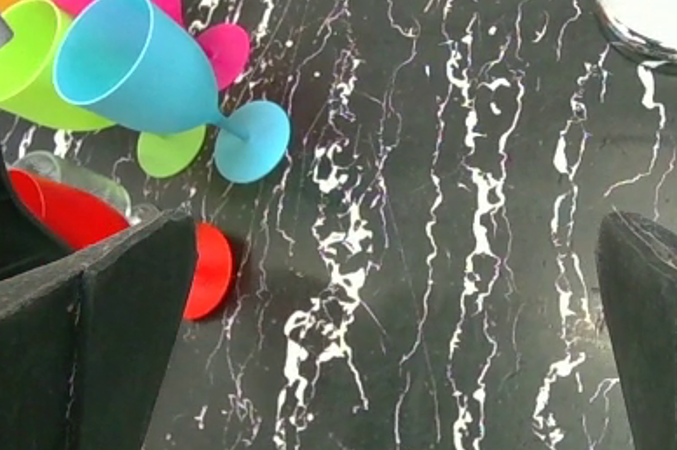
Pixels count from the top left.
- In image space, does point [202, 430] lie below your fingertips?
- Yes.
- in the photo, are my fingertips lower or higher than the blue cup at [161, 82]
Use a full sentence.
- The fingertips are lower in the photo.
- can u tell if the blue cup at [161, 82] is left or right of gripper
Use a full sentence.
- Relative to the end effector, the blue cup at [161, 82] falls on the left.
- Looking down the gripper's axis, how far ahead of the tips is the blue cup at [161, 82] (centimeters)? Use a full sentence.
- Along the tool axis, the blue cup at [161, 82] sits beyond the tool tip by 23.2 centimeters.
